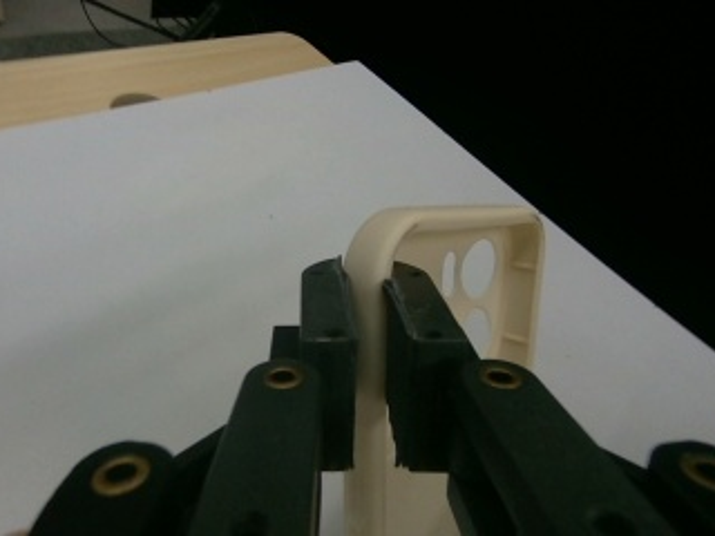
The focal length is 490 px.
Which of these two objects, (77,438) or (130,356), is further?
(130,356)

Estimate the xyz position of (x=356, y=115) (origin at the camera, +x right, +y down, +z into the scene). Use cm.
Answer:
(-0.2, -14.2, 44.9)

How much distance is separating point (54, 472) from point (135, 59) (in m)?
0.356

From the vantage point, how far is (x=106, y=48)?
56.34 inches

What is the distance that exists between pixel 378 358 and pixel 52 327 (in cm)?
19.4

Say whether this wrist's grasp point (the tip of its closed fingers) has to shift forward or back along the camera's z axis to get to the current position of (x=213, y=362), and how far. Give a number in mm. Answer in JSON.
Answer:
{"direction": "forward", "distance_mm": 130}

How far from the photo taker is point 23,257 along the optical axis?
0.235 meters

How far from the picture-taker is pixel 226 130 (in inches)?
14.37

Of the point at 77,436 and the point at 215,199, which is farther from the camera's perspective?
the point at 215,199

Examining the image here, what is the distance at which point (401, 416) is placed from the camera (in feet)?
0.276

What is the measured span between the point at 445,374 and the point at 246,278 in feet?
0.725

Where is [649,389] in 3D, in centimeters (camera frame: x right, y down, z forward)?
(21.0, 8.8, 36.4)

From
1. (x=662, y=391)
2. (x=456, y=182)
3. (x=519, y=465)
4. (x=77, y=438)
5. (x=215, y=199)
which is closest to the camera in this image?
(x=519, y=465)

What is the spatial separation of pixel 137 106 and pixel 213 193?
0.099 meters

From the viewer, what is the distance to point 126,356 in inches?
8.90

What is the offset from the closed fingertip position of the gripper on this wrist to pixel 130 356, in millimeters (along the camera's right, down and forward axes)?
(-112, 36, 114)

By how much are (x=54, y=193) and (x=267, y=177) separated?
138 mm

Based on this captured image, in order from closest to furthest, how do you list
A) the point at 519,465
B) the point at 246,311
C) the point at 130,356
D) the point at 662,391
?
1. the point at 519,465
2. the point at 130,356
3. the point at 246,311
4. the point at 662,391

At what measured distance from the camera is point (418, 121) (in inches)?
19.09

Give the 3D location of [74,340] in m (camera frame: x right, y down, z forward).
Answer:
(-0.135, 0.035, 0.220)

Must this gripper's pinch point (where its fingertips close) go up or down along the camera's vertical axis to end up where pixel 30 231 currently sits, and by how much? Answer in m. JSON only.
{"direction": "up", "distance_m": 0.026}

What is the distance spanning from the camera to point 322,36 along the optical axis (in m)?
1.199

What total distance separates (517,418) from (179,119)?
35.1 centimetres

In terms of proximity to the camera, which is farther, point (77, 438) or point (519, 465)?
point (77, 438)

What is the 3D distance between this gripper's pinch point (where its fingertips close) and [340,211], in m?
0.248

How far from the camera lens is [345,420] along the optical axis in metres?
0.081

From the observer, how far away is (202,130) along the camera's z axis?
35.4cm
